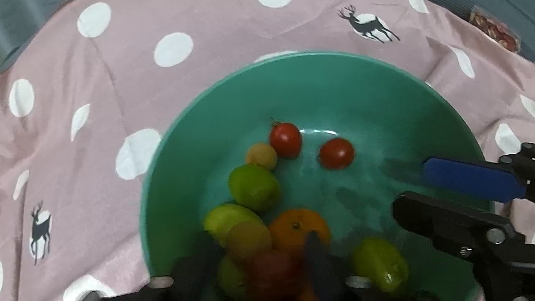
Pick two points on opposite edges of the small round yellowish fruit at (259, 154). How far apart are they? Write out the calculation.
Real span ≈ 2.5 cm
Edge pixels: (247, 151), (277, 159)
Span in pixels = √((277 − 247)² + (159 − 151)²) = 31 px
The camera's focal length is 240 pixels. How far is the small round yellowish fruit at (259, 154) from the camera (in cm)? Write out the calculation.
Distance from the camera = focal length × real span ÷ span in pixels = 240 × 2.5 ÷ 31 = 19.4 cm
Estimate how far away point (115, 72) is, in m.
0.331
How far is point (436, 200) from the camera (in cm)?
7.6
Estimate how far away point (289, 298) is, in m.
0.115
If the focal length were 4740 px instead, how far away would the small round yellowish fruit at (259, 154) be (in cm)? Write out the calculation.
Distance from the camera = focal length × real span ÷ span in pixels = 4740 × 2.5 ÷ 31 = 382.3 cm
